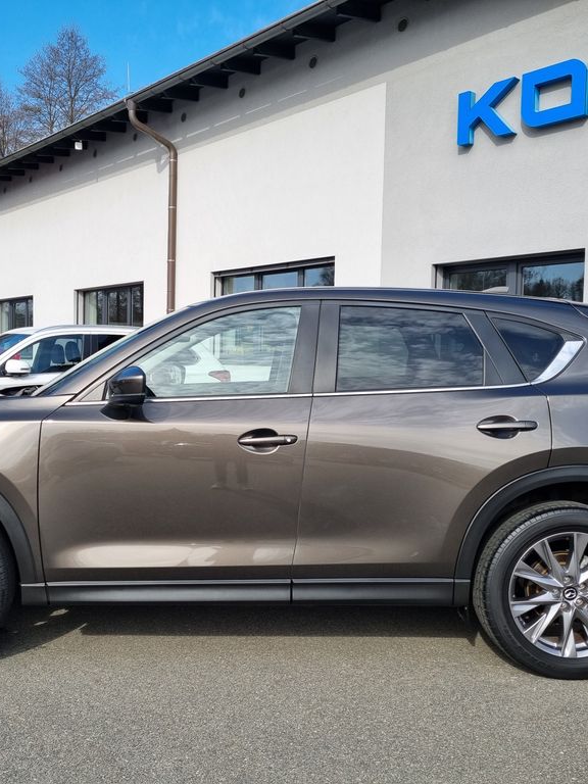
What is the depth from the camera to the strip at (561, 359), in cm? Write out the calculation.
Edges: (532, 384), (584, 341)
Physical span across the view ≈ 28.4 cm
Span in the image = sqrt((584 - 532)^2 + (384 - 341)^2) = 67 px
Focal length ≈ 780 px
Distance from the camera = focal length * physical span / span in the image = 780 * 28.4 / 67 = 330.6 cm
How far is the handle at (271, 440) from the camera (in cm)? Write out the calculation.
Edges: (237, 439), (297, 439)
Physical span across the view ≈ 24.6 cm
Span in the image = 297 - 237 = 60 px
Distance from the camera = focal length * physical span / span in the image = 780 * 24.6 / 60 = 319.8 cm
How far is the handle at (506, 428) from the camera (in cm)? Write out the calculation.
Edges: (475, 427), (537, 427)
Physical span across the view ≈ 25.5 cm
Span in the image = 537 - 475 = 62 px
Distance from the camera = focal length * physical span / span in the image = 780 * 25.5 / 62 = 320.8 cm
